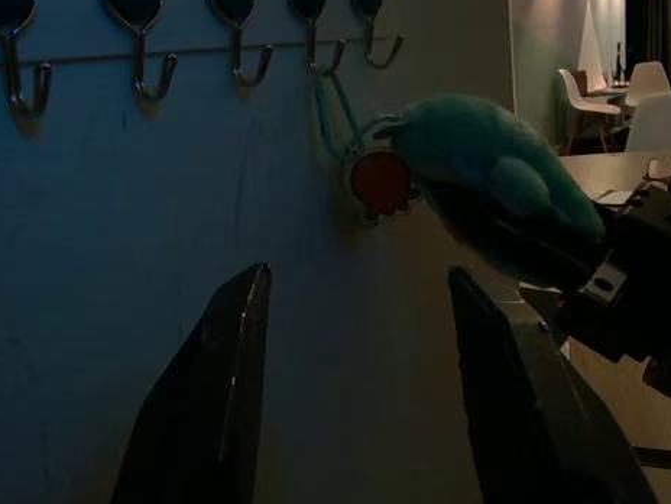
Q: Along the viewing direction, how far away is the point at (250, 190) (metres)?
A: 0.251
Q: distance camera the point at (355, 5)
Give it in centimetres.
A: 28.6
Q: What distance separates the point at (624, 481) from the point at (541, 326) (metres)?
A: 0.025
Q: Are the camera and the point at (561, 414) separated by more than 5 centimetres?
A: yes
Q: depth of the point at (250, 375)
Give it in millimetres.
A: 85
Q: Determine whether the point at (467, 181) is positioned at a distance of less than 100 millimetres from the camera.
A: no
